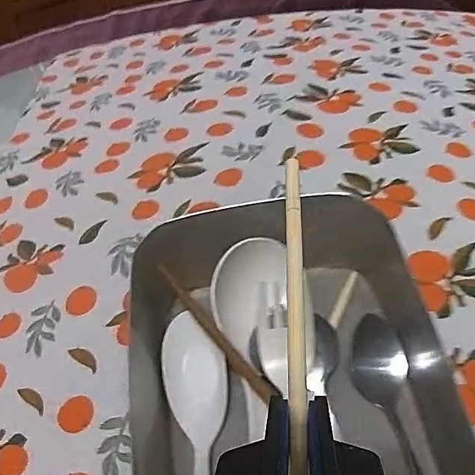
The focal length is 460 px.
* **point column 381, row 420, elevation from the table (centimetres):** 0.0
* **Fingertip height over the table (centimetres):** 8.0
